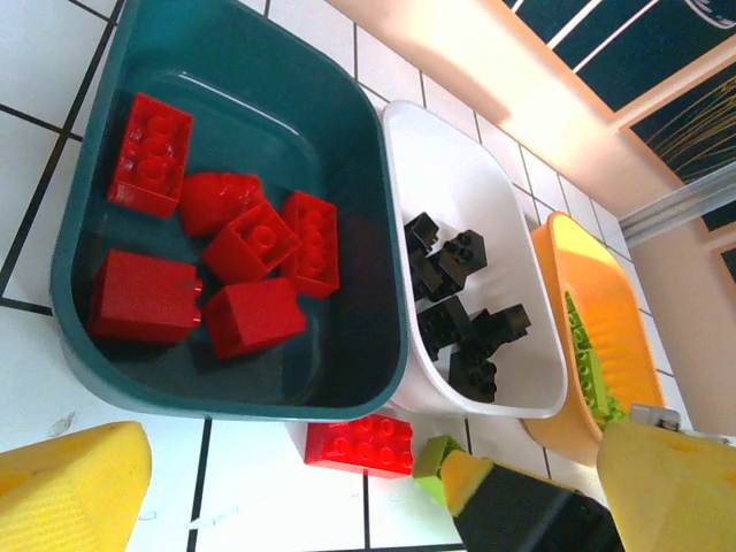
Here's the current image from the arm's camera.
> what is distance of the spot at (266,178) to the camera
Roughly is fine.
About 315 mm
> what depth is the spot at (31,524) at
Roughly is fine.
About 63 mm
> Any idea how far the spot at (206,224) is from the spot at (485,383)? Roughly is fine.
About 229 mm
